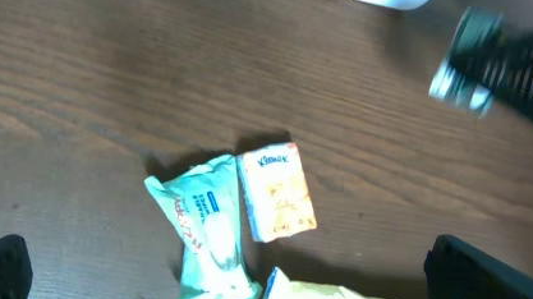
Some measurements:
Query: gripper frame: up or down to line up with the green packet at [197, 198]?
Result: Shift down.
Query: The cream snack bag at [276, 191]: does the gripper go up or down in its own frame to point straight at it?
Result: Move the gripper down.
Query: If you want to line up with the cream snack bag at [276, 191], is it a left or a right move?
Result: Right, I think.
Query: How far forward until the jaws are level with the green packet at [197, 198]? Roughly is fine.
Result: 18 cm or so.
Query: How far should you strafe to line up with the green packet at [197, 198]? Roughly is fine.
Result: From here, 2 cm left.
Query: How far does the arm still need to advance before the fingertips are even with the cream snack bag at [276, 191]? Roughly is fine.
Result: Approx. 20 cm.
